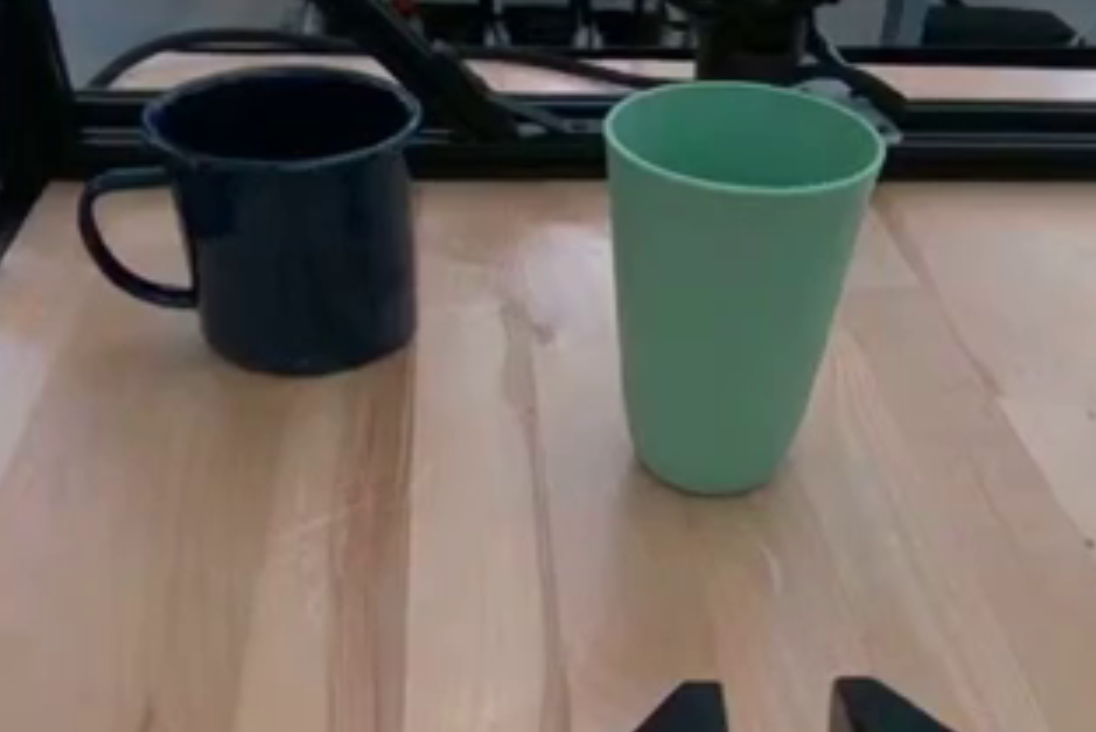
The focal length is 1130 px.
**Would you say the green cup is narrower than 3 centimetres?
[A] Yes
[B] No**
[B] No

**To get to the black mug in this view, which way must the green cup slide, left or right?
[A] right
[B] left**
[B] left

